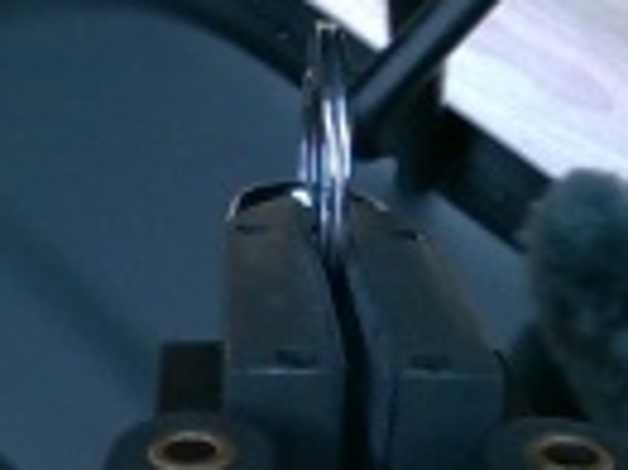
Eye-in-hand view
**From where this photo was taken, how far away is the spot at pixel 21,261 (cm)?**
Approximately 29.0cm.

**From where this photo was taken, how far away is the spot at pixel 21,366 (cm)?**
Roughly 28.1cm.

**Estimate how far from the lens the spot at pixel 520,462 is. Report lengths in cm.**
It's 7.4cm away.

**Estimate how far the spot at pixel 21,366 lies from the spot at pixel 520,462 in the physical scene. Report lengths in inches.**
My estimate is 9.0in.

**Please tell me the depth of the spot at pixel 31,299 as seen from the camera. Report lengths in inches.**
11.3in or so.

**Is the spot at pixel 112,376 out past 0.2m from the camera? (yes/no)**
yes

